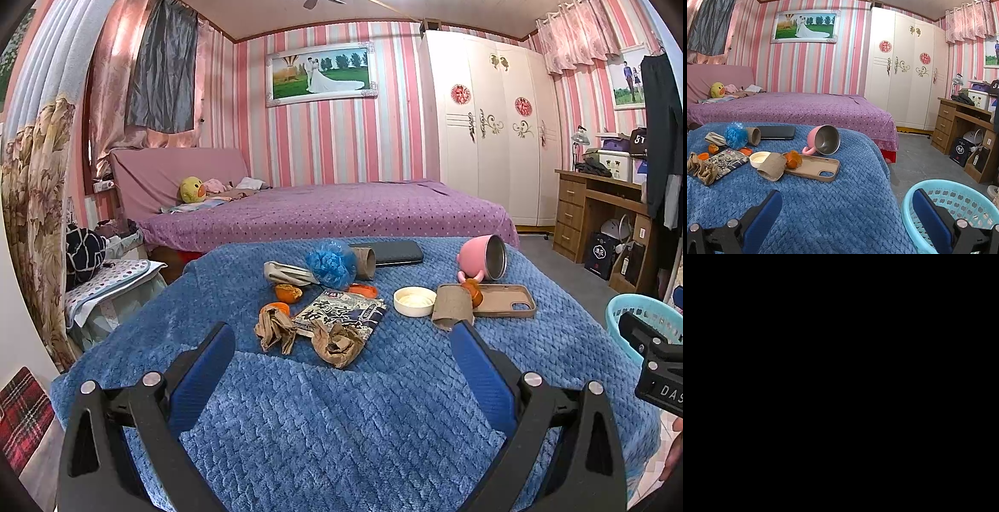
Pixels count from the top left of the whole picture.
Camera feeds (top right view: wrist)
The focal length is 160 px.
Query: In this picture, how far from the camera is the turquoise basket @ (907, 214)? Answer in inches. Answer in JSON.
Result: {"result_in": 8.4}
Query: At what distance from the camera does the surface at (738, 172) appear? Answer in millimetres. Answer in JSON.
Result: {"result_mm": 279}
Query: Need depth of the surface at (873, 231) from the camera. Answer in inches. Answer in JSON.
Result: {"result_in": 7.2}
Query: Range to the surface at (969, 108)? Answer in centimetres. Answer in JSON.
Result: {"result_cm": 149.1}
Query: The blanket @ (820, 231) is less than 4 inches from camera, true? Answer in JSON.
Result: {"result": false}
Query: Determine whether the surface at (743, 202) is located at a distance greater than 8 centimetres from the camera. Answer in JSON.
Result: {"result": true}
